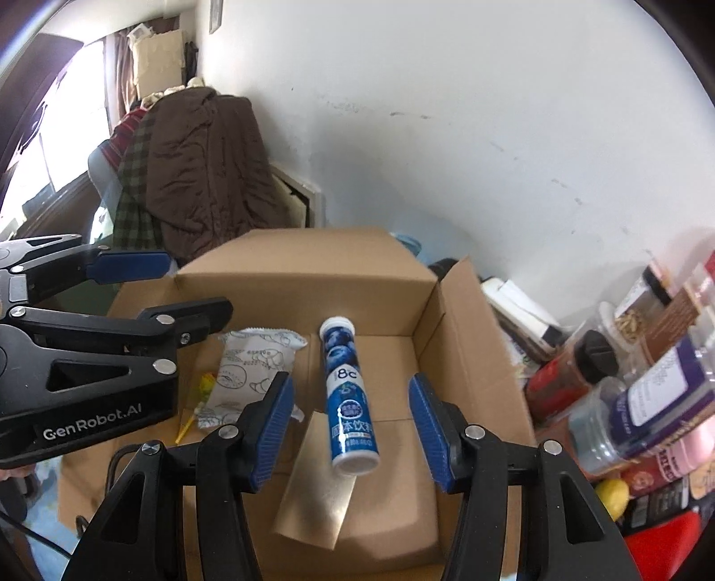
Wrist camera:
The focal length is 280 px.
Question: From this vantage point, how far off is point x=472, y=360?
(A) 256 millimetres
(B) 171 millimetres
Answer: B

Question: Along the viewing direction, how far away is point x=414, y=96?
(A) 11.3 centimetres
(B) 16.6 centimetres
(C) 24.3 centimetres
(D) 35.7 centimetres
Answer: D

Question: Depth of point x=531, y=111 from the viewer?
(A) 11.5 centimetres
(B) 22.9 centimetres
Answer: B

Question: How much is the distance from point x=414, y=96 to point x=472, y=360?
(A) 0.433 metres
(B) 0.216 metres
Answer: A

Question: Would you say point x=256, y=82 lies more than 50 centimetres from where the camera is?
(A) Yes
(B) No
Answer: A

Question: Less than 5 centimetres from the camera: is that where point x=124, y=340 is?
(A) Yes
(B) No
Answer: B

